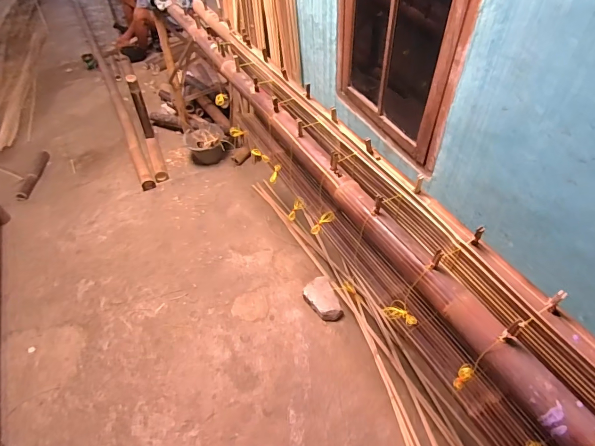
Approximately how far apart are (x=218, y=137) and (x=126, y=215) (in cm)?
73.5

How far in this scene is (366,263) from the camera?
1.19m

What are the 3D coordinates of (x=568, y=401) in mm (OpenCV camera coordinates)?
(440, 290, 591)

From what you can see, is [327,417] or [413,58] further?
[413,58]

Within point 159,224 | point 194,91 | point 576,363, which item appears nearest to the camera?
point 576,363

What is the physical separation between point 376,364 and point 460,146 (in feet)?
3.01

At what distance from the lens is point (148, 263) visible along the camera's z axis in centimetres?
189.9

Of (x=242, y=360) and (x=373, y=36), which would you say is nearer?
(x=242, y=360)

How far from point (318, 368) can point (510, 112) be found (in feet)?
3.83

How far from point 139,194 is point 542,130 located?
213.3 centimetres

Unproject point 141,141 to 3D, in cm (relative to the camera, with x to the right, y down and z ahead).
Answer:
(-109.3, -57.2, 257.2)

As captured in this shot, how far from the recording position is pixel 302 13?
68.92 inches

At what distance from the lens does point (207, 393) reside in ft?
4.84

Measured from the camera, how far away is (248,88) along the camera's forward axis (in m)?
1.29

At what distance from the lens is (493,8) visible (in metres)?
0.84

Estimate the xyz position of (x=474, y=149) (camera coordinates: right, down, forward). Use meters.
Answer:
(0.519, -0.216, 1.067)

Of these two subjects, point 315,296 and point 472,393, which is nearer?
point 472,393

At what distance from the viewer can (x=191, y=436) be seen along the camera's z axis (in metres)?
1.37

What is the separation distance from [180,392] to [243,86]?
1.20 metres

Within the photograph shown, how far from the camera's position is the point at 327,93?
5.968ft

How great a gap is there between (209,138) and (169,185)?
1.271ft

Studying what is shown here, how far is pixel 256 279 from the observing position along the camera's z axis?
1837 millimetres

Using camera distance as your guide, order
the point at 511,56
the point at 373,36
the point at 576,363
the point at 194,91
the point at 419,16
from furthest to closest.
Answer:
the point at 194,91, the point at 373,36, the point at 419,16, the point at 511,56, the point at 576,363
